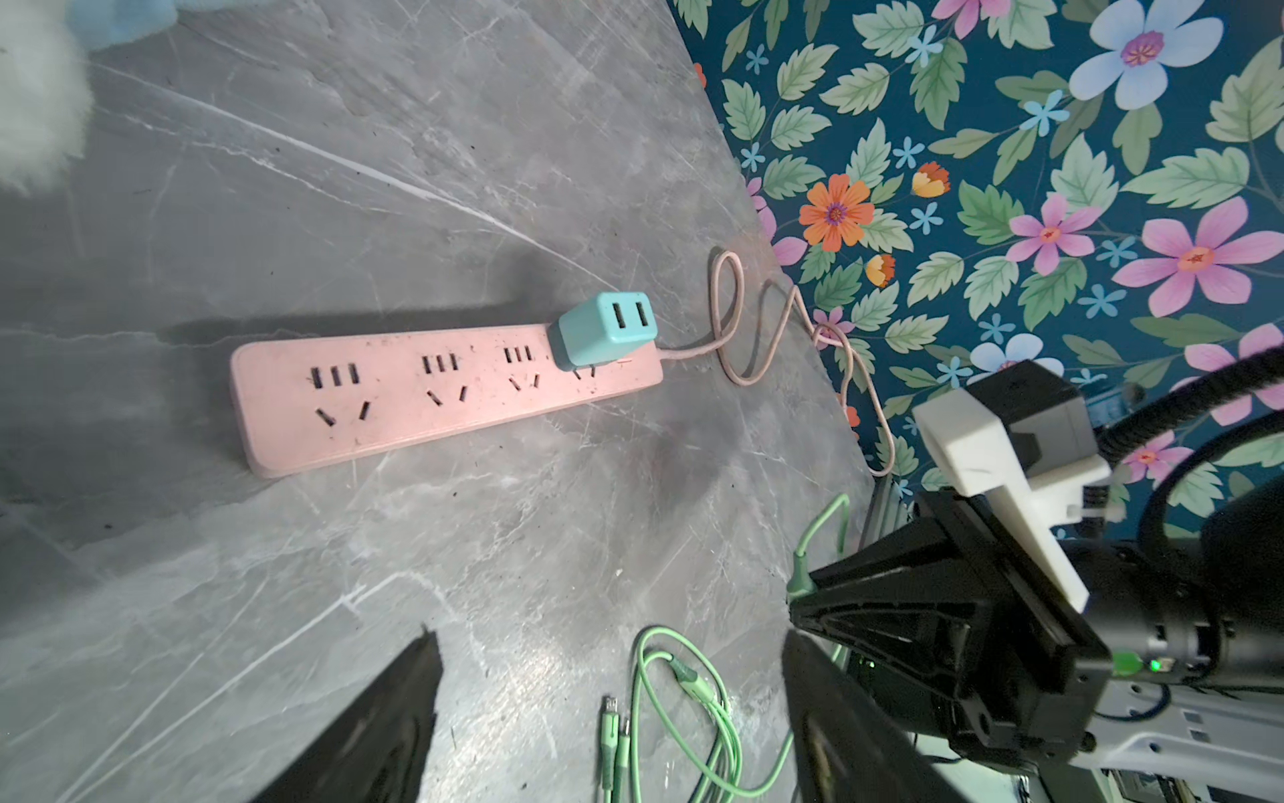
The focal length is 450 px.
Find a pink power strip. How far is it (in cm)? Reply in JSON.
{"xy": [336, 399], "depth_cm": 17.2}
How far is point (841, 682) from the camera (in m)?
0.078
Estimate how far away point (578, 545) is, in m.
0.266
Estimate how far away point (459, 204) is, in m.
0.266
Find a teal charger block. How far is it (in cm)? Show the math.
Pixel: (608, 327)
Endpoints: (561, 342), (651, 312)
Size in pixels = sqrt((651 - 561)^2 + (342 - 312)^2) = 95 px
Real size ≈ 5.0 cm
Depth = focal length * real size / size in pixels = 450 * 5.0 / 95 = 23.7 cm
